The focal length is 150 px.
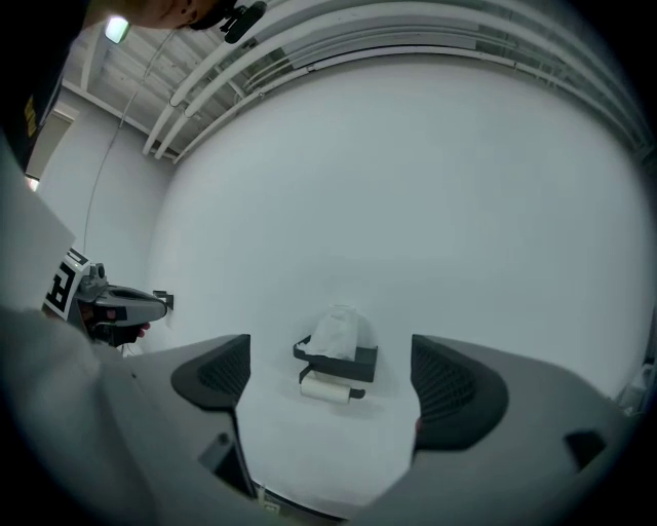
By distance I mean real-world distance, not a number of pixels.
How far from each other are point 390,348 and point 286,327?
0.270m

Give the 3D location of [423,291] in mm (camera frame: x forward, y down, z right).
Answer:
(305, 63, 206)

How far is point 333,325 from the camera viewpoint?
11.50 inches

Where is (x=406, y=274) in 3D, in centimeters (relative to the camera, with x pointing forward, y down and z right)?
(32.3, 2.8, 17.2)

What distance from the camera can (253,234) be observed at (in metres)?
0.498

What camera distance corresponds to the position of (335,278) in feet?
1.236

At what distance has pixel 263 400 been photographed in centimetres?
38.7

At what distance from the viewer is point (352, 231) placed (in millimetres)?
381

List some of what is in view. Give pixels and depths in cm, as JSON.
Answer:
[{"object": "toilet paper roll", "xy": [323, 389], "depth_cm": 25.1}, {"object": "holder", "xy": [356, 361], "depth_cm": 25.2}]

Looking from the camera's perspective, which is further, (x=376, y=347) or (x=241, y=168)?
(x=241, y=168)

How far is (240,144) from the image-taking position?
2.242ft

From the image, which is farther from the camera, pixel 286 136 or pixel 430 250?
pixel 286 136

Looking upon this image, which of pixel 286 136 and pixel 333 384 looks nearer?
pixel 333 384

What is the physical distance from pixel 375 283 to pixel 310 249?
18.9cm

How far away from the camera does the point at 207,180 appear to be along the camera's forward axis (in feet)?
2.428

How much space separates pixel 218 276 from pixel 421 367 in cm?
67.5

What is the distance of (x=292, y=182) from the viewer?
1.573 feet

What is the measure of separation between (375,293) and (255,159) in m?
0.736
